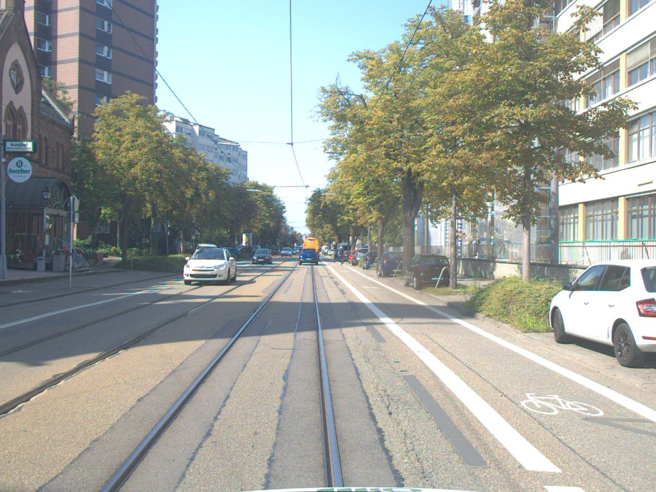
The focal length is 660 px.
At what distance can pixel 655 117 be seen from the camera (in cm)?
3580

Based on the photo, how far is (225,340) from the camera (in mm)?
11054

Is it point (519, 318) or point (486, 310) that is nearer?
point (519, 318)

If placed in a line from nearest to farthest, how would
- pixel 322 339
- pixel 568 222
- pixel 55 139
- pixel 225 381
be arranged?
pixel 225 381
pixel 322 339
pixel 55 139
pixel 568 222

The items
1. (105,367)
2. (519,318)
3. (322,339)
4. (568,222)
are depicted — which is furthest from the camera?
(568,222)

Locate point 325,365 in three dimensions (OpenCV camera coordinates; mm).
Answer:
(-30, 1535, 8977)

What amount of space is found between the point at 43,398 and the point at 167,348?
338cm

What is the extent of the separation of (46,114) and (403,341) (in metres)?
32.2

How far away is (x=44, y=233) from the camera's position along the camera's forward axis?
122ft

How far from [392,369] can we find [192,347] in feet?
11.2

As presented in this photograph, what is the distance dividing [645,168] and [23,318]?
32.5 meters

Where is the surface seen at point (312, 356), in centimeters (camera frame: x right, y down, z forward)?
(-22, 151, 948)

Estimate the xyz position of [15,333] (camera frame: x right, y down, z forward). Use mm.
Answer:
(-5571, 1498, 11880)

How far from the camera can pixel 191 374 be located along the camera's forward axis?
8.08 m

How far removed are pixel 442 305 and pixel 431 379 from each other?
40.9ft

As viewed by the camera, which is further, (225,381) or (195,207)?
(195,207)

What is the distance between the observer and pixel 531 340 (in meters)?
12.2

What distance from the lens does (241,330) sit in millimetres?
12449

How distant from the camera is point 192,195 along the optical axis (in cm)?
4941

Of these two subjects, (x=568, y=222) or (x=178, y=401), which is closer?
(x=178, y=401)

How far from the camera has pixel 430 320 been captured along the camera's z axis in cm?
1476

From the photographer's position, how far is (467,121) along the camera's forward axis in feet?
54.3

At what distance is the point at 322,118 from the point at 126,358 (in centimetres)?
2472
